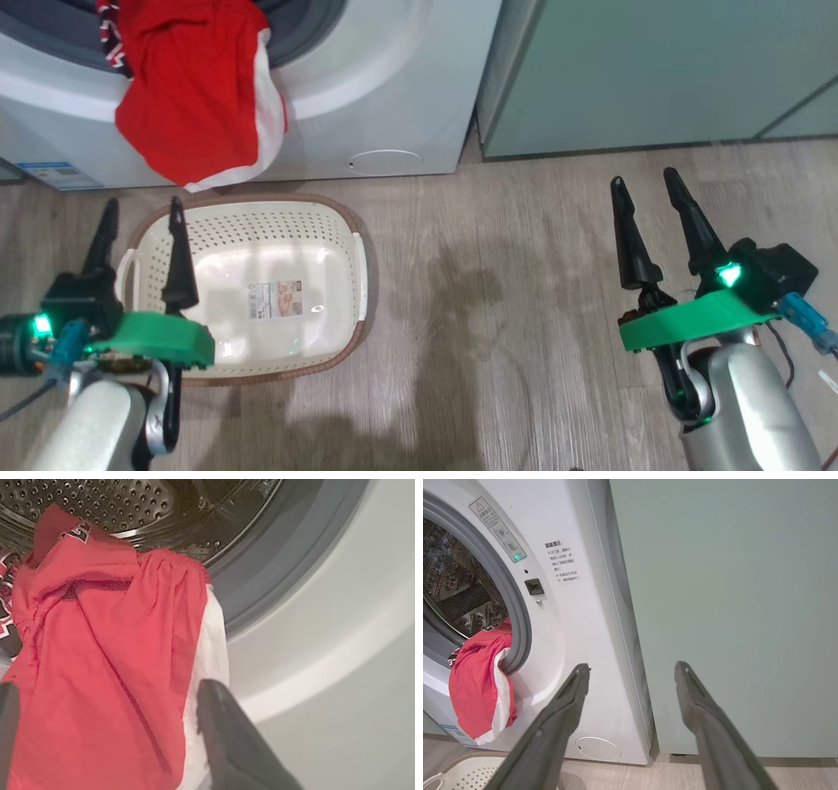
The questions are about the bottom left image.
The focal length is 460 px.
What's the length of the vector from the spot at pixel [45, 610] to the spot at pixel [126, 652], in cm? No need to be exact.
It's about 7 cm.
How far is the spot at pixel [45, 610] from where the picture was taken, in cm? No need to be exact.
31 cm from the camera.
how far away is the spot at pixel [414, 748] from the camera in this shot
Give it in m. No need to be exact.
I'd estimate 0.44 m.
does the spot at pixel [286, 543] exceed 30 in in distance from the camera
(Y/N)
N
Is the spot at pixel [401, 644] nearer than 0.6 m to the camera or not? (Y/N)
Y
